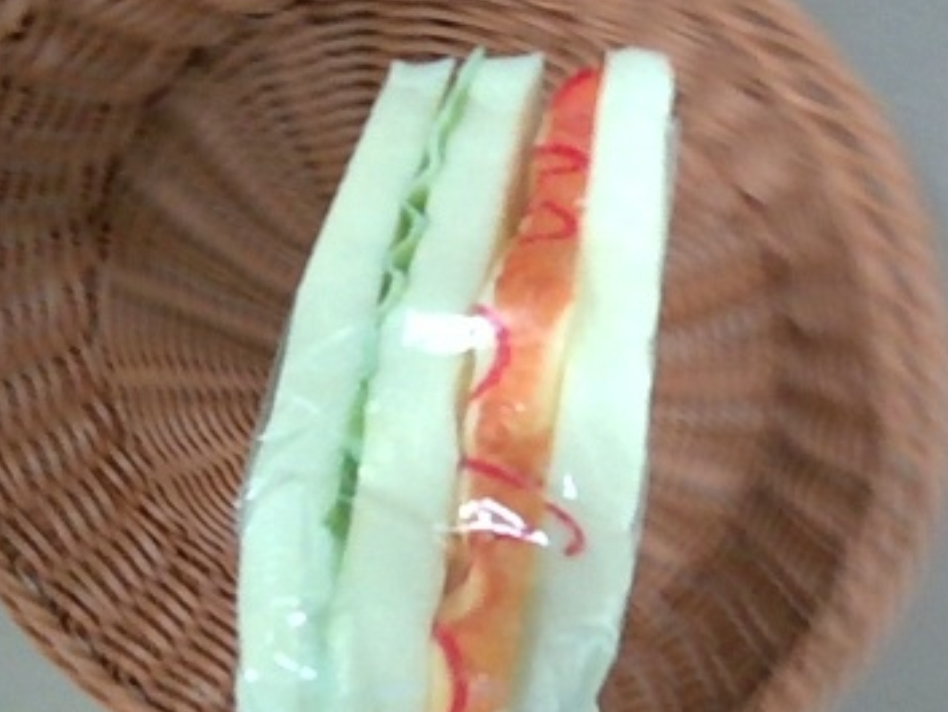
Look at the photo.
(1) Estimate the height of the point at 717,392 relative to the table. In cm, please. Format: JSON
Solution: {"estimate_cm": 1.5}
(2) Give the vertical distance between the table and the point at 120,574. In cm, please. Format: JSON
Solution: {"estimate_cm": 3.5}
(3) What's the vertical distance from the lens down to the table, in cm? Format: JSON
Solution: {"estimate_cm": 30.2}
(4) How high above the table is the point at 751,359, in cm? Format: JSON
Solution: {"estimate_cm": 1.5}
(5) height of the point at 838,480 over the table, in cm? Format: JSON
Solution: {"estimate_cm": 4.2}
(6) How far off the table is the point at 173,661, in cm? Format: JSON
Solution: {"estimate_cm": 4.2}
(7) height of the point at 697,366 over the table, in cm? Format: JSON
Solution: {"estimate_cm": 1.5}
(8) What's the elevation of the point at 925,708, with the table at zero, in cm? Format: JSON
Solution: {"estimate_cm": 0.0}
